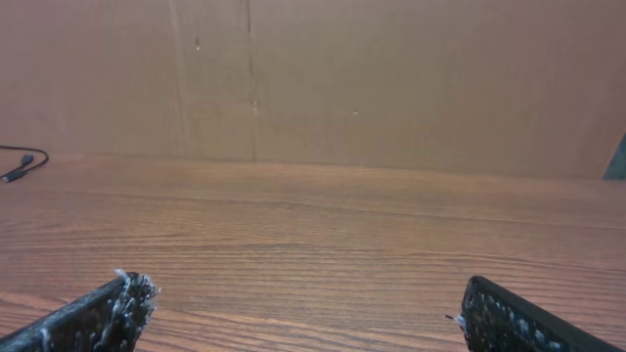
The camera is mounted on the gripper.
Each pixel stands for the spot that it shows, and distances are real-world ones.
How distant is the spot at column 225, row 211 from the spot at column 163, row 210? About 0.095 metres.
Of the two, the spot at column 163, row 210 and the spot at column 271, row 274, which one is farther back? The spot at column 163, row 210.
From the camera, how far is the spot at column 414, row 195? About 0.531 metres.
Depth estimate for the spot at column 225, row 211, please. About 0.481 metres.
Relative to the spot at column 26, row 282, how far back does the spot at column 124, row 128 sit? About 0.318 metres.
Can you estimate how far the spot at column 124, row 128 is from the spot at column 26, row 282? About 0.393 metres.
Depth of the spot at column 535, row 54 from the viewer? About 0.514 metres.
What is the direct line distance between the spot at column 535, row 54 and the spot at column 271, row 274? About 0.538 metres.
